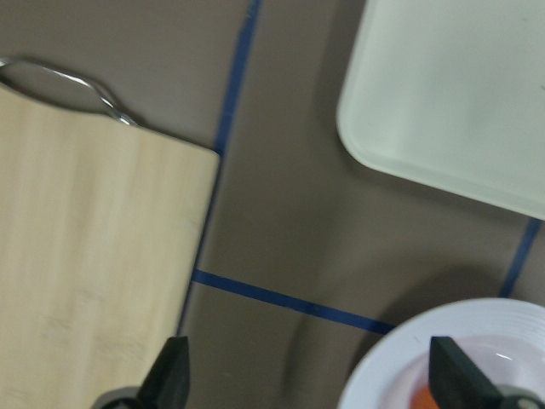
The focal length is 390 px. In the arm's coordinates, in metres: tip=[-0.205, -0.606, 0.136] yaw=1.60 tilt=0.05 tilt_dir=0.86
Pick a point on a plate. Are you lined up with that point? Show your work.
Plate: at (500, 331)
Going straight down, the gripper lands at: (285, 255)
Error right in the picture ≈ 0.151 m
Error up in the picture ≈ -0.053 m
Picture right, in the arm's axes = (cos(yaw), sin(yaw)) = (cos(1.60), sin(1.60)) = (-0.029, 1.000)
Picture up, in the arm's axes = (-sin(yaw), cos(yaw)) = (-1.000, -0.029)
Move = error right * picture right + error up * picture up = 0.151 * (-0.029, 1.000) + (-0.053) * (-1.000, -0.029) = (0.049, 0.153) m
Target = tip + move = (-0.205, -0.606) + (0.049, 0.153) = (-0.156, -0.453) m
Length of the move = sqrt(0.049^2 + 0.153^2) = 0.161 m
Lined up (within 0.02 m)? 0.161 >= 0.02, so no
